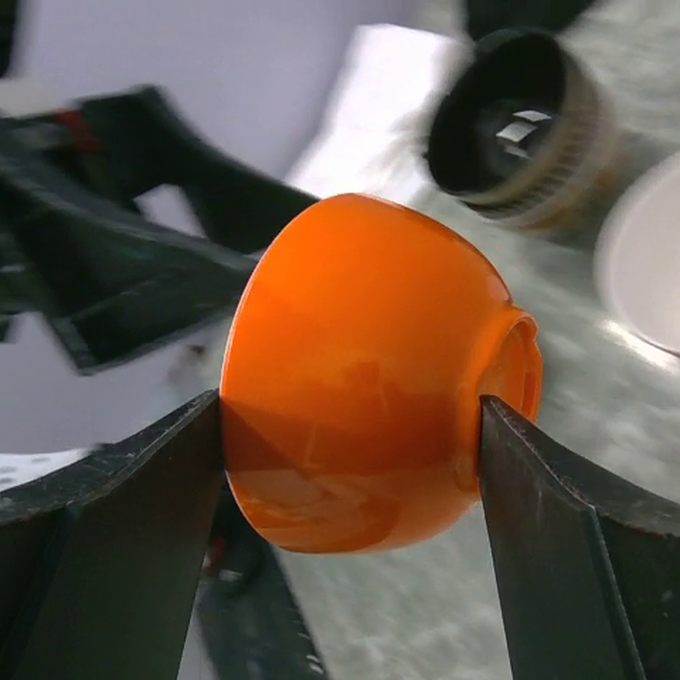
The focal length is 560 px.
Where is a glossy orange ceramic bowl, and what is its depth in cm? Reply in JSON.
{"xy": [377, 325], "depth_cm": 13.6}
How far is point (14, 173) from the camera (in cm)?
18.7
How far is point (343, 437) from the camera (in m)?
0.131
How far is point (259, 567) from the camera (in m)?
0.522
